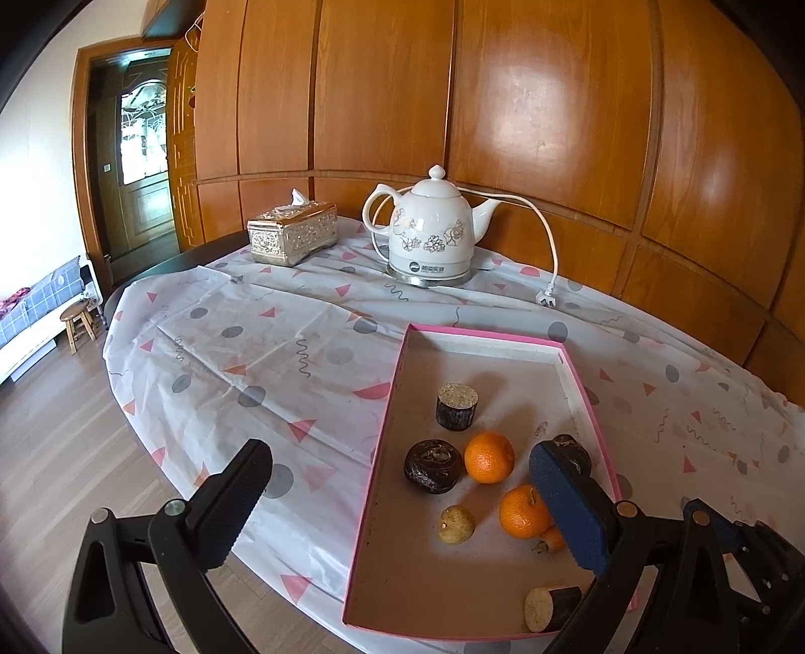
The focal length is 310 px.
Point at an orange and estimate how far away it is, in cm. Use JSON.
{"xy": [487, 453], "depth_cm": 19.9}
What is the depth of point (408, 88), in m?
0.46
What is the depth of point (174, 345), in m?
0.33
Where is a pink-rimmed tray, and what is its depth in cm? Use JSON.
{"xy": [412, 584], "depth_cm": 15.2}
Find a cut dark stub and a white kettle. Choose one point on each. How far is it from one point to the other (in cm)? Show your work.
Cut dark stub: pixel (457, 400), depth ≈ 25.0 cm
White kettle: pixel (434, 230), depth ≈ 44.0 cm
Offset across the image ≈ 22.2 cm
Depth offset = 44.0 - 25.0 = 19.0 cm
Straight-line distance = sqrt(offset across the image^2 + depth offset^2) = sqrt(22.2^2 + 19.0^2) = 29.2 cm
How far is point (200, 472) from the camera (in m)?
0.22
